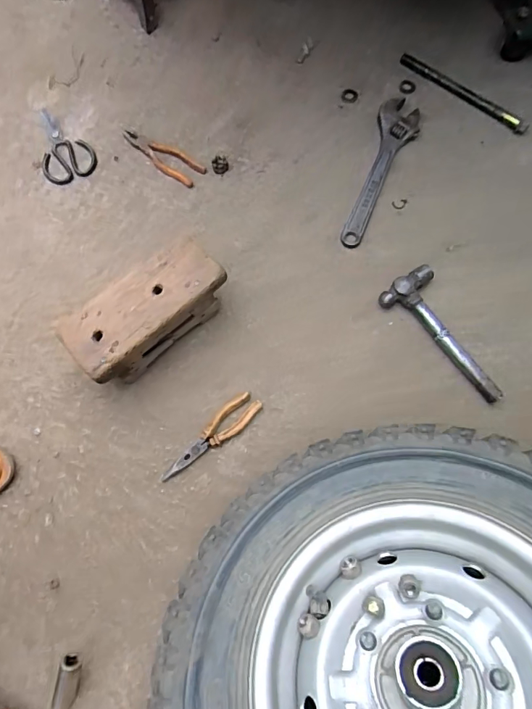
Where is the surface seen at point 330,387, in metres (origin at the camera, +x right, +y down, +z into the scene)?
(0.105, 0.054, 0.759)

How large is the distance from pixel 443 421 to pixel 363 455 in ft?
0.68

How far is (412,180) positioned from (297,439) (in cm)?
52.7

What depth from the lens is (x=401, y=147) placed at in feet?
2.92

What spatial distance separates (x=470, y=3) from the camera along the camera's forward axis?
3.041ft

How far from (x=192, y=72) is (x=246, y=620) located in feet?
3.33

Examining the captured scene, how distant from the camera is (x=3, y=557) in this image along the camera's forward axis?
2.296 ft

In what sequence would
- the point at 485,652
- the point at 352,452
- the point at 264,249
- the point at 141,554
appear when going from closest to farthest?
1. the point at 485,652
2. the point at 352,452
3. the point at 141,554
4. the point at 264,249

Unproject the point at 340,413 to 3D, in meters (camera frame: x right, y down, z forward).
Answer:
(0.119, 0.095, 0.747)

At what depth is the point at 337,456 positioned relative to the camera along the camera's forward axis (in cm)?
61.9

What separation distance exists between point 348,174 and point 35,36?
77.7cm

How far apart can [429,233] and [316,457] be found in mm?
473

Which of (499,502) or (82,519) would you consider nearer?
(499,502)

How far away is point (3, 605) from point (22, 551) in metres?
0.07

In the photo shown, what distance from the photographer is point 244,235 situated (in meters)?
0.85

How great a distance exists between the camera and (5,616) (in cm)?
67.5

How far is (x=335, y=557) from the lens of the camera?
0.57 m

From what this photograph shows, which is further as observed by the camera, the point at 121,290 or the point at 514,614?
the point at 121,290

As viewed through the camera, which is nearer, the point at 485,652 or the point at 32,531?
the point at 485,652

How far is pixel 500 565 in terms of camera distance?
521mm

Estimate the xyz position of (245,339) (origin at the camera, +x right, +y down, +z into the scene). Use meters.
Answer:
(-0.035, -0.025, 0.790)

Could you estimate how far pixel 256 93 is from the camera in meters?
0.94

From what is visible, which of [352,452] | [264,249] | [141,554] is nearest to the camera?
[352,452]
